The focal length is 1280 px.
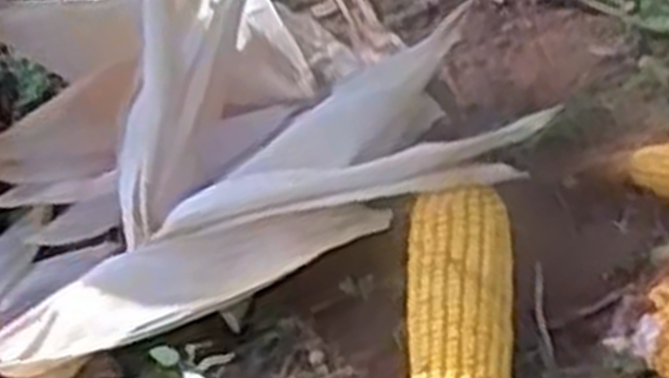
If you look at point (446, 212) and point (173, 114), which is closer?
point (446, 212)

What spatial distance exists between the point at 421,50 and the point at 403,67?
0.058ft

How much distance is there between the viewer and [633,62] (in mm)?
935

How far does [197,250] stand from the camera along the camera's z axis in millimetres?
826

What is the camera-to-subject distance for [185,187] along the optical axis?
878 millimetres

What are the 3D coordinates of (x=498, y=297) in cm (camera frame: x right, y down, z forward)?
(9.8, 6.5, 76.4)

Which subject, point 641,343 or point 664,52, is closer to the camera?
point 641,343

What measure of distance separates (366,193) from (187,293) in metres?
0.128

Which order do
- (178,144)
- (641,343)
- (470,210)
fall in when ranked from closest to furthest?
(641,343) < (470,210) < (178,144)

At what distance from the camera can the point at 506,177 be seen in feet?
2.627

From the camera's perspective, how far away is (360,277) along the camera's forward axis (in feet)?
2.668

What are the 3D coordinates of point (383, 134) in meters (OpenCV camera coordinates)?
(0.033, -0.037, 0.871)

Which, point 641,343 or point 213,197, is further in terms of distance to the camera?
point 213,197

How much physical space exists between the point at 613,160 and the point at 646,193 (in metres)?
0.032

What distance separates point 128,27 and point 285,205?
7.19 inches

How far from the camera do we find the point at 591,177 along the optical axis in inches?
33.03

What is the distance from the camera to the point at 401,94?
2.856ft

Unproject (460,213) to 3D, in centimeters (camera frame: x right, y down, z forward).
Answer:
(7.7, 1.5, 78.4)

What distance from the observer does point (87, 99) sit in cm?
89.9

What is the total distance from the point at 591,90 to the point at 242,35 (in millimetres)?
260

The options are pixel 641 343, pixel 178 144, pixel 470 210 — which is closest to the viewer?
pixel 641 343

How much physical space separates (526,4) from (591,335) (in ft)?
1.024

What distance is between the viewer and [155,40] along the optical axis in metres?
0.887
